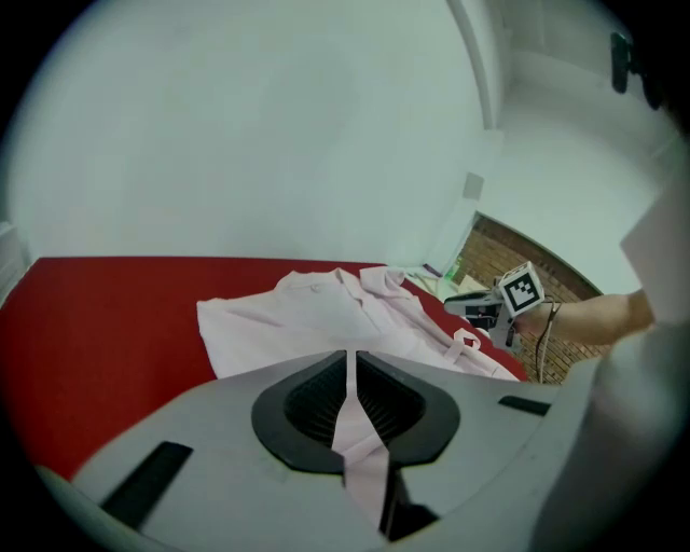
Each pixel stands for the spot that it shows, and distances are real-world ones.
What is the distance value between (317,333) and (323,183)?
0.363 meters

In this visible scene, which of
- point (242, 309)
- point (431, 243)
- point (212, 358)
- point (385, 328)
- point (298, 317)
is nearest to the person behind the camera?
point (212, 358)

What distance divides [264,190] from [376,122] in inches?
14.65

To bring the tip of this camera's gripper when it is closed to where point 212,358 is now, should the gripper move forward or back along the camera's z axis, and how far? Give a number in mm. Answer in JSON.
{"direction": "forward", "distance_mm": 23}

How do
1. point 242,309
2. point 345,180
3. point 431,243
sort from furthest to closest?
point 431,243, point 345,180, point 242,309

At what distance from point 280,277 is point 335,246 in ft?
0.820

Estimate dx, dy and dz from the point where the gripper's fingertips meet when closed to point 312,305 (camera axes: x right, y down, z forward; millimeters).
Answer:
(-78, 11, 195)

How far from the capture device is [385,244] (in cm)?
75.1

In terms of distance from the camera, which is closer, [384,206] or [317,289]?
[317,289]

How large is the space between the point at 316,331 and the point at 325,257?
33.4 centimetres

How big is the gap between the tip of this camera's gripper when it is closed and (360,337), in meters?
0.172

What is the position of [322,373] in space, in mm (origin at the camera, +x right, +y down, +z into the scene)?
(-13, 53, 77)

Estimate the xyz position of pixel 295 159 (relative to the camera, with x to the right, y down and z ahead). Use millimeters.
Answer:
(-118, -254, 313)

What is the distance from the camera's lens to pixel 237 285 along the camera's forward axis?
0.269 meters

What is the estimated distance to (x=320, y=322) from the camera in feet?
0.880

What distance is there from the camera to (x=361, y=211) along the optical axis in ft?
1.776

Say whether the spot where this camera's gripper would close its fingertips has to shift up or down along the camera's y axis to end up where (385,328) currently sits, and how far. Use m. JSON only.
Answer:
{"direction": "down", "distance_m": 0.062}

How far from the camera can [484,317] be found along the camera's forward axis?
25.7 cm

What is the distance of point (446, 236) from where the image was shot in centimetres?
124.2

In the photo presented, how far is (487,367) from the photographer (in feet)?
1.017

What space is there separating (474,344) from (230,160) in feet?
2.564

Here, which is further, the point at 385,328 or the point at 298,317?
the point at 385,328

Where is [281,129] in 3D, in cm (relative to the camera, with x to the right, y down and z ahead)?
(-13.6, -29.2, 25.6)

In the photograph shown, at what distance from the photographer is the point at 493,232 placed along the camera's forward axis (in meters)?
1.150

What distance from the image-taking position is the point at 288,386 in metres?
0.060

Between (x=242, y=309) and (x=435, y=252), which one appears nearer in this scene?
(x=242, y=309)

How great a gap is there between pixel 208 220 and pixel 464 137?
1332 millimetres
